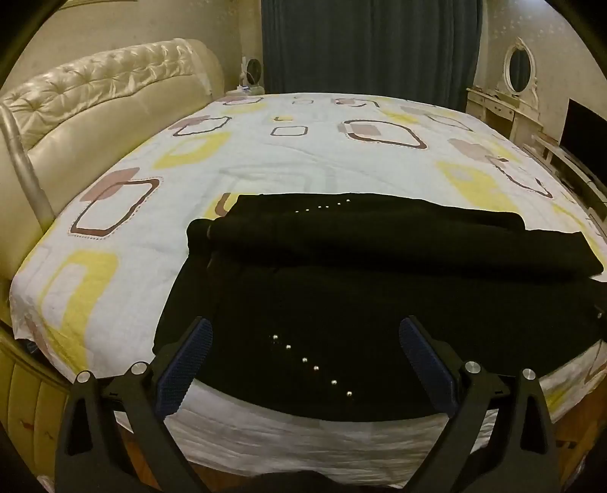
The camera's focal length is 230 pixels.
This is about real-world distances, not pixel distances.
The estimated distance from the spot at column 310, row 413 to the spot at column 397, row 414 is 6.3 cm.
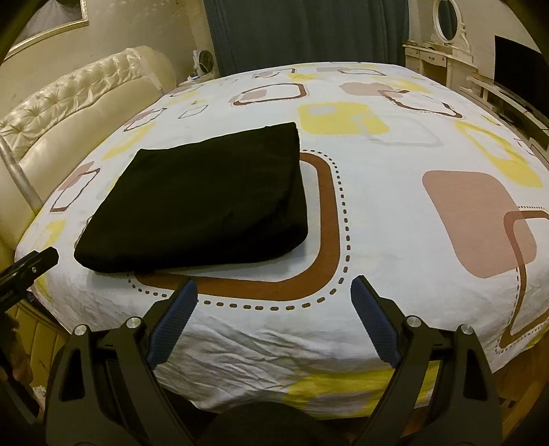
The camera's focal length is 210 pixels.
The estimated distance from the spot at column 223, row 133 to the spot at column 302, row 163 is 22.7 cm.
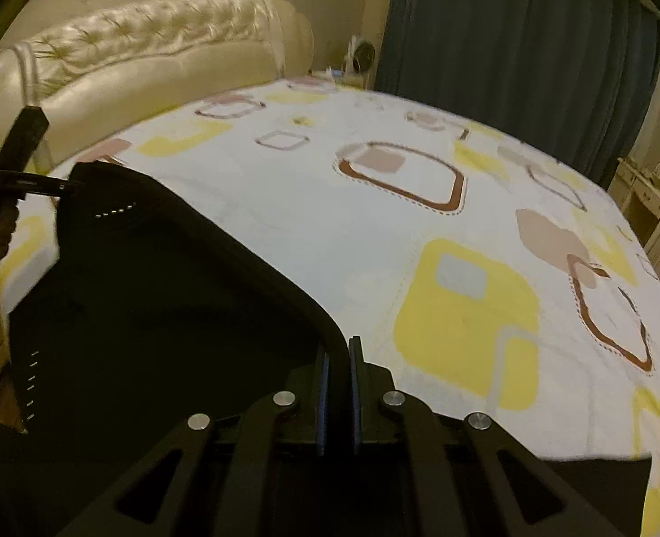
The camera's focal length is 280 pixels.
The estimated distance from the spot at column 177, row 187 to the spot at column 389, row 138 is 50.4 cm.
